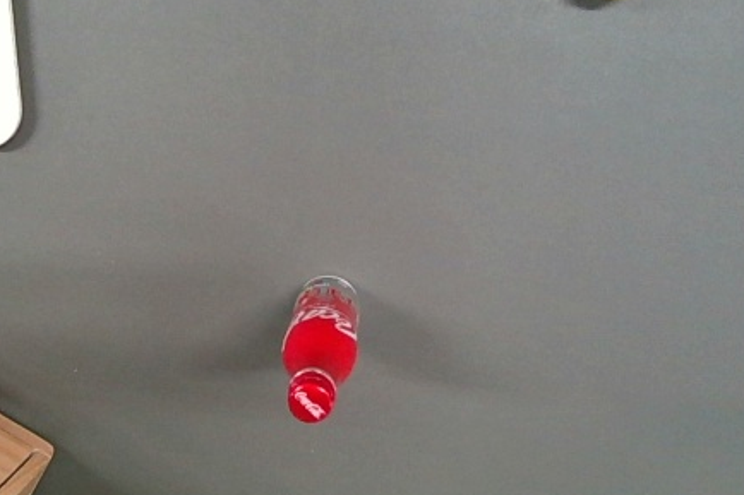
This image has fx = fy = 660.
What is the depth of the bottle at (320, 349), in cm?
45.5
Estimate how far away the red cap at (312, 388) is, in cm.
38.6
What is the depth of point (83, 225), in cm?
55.9
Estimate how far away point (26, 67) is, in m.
0.522
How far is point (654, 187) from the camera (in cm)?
51.0
